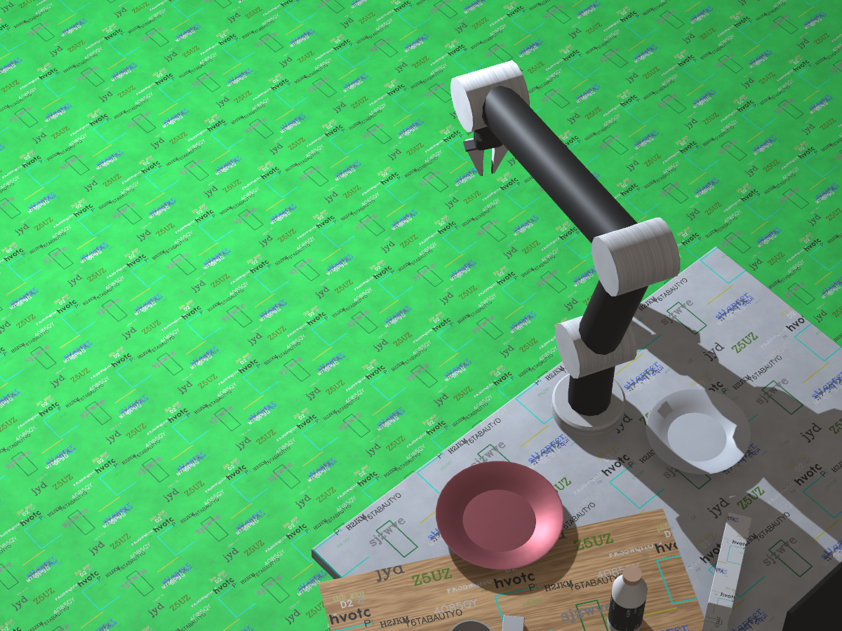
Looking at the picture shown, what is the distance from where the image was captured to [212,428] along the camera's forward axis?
5.222 metres

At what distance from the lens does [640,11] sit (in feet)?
19.648

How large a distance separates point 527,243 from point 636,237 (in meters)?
1.825

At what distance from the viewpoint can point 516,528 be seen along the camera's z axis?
407.3 cm

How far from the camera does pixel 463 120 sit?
4.135 metres

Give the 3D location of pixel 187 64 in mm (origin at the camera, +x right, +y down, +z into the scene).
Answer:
(-560, -604, 5860)

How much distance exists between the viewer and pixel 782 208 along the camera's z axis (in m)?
5.616

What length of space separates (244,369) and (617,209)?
5.549 ft

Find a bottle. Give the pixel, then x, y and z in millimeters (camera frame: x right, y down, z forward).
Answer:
(627,601), at (328, 454, 3870)

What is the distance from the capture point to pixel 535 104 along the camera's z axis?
5.798 m

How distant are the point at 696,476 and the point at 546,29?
6.736ft

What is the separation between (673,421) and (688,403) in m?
0.044

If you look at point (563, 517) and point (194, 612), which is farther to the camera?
point (194, 612)

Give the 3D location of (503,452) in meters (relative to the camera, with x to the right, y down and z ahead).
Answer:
(0.141, 0.235, 4.171)

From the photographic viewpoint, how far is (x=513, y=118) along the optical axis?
401.5cm

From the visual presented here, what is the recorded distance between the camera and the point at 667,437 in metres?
4.190

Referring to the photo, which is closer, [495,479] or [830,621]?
[830,621]

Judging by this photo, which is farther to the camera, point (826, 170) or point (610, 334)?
point (826, 170)
